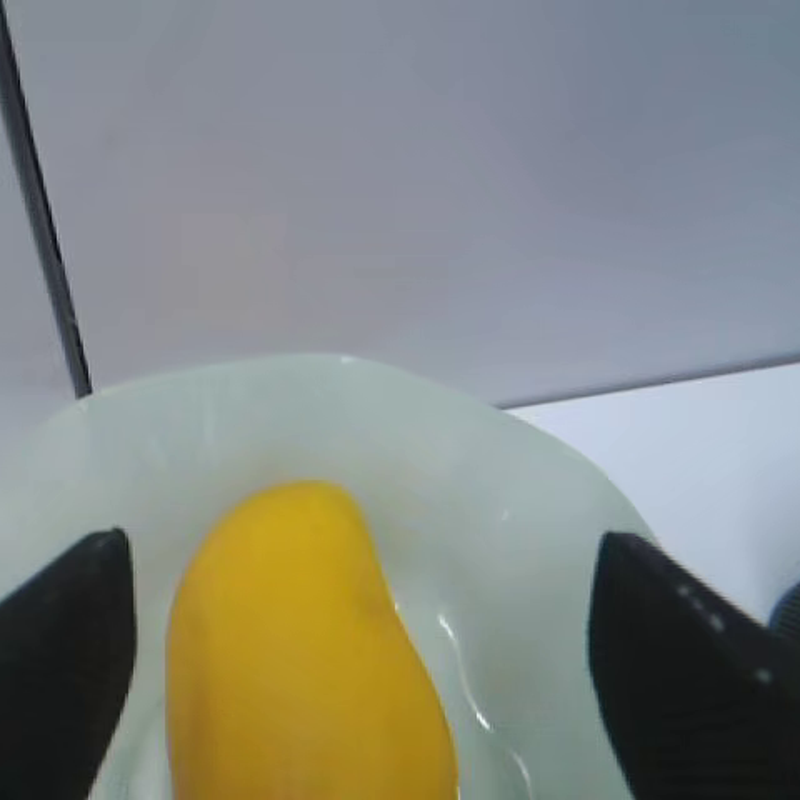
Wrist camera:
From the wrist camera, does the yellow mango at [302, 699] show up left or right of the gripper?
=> left
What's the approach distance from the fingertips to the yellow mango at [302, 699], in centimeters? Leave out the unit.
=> 5
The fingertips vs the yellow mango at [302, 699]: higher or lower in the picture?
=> higher
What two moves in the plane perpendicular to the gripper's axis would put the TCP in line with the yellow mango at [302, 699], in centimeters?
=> 1 to the left / 6 down
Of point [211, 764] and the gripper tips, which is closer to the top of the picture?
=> the gripper tips
